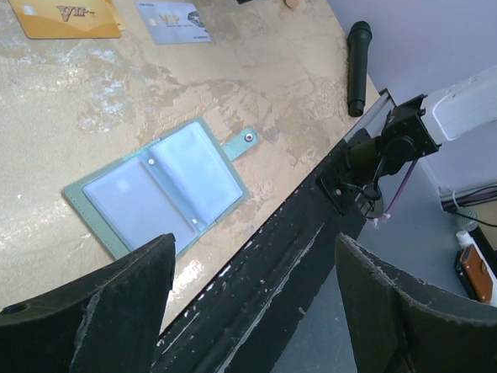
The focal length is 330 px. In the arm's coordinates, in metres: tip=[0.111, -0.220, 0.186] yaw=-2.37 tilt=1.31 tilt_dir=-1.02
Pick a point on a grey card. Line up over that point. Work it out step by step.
Grey card: at (171, 23)
Going straight down, the gripper lands at: (126, 278)
Error right in the image ≈ 0.004 m
Error up in the image ≈ 0.293 m
Image right, in the arm's axes = (cos(yaw), sin(yaw)) = (cos(-2.37), sin(-2.37)) = (-0.717, -0.697)
Image up, in the arm's axes = (-sin(yaw), cos(yaw)) = (0.697, -0.717)
Move = error right × image right + error up × image up = 0.004 × (-0.717, -0.697) + 0.293 × (0.697, -0.717) = (0.201, -0.213) m
New position = tip + move = (0.111, -0.220) + (0.201, -0.213) = (0.312, -0.433) m
Length of the move = √(0.201² + (-0.213)²) = 0.293 m
Lined up to begin with (within 0.02 m)? 0.293 ≥ 0.02, so no
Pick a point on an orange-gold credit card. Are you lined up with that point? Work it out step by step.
Orange-gold credit card: at (52, 11)
Going straight down, the gripper lands at: (126, 278)
Error right in the image ≈ -0.104 m
Error up in the image ≈ 0.227 m
Image right, in the arm's axes = (cos(yaw), sin(yaw)) = (cos(-2.37), sin(-2.37)) = (-0.717, -0.697)
Image up, in the arm's axes = (-sin(yaw), cos(yaw)) = (0.697, -0.717)
Move = error right × image right + error up × image up = -0.104 × (-0.717, -0.697) + 0.227 × (0.697, -0.717) = (0.233, -0.090) m
New position = tip + move = (0.111, -0.220) + (0.233, -0.090) = (0.344, -0.310) m
Length of the move = √(0.233² + (-0.090)²) = 0.250 m
Lined up (within 0.02 m)? 0.250 ≥ 0.02, so no
